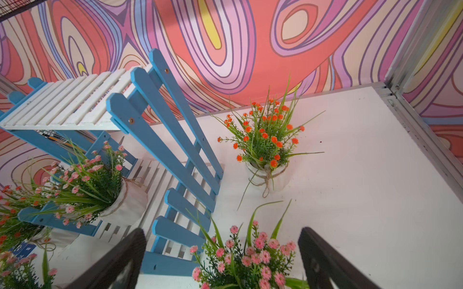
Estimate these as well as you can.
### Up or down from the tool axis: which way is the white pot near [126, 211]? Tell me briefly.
Shift down.

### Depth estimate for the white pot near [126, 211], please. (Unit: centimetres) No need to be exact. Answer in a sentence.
The distance between the camera and the white pot near [126, 211] comes out to 36 cm.

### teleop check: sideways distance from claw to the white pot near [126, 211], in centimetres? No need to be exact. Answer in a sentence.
I need to move sideways to line up with the white pot near [126, 211], and the move is 22 cm to the left.

